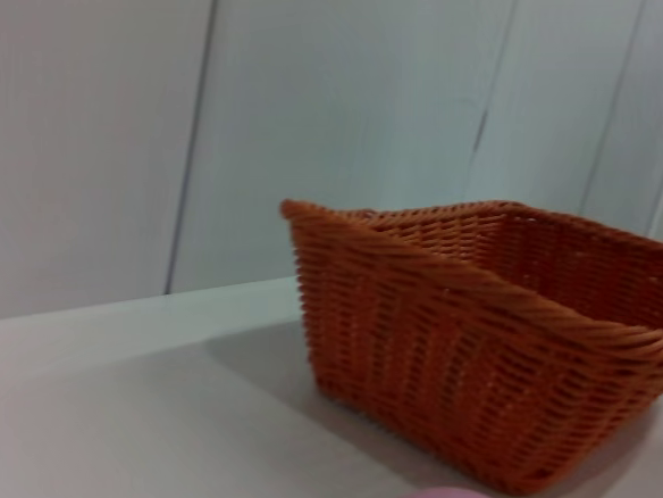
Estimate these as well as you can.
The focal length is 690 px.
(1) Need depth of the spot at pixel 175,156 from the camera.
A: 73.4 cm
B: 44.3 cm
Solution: B: 44.3 cm
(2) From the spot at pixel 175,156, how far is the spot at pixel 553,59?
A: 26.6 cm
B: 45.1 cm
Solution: B: 45.1 cm
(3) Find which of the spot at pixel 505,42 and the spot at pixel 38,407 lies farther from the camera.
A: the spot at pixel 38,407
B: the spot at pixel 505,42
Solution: B: the spot at pixel 505,42
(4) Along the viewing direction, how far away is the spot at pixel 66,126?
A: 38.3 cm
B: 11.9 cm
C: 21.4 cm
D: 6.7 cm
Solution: A: 38.3 cm
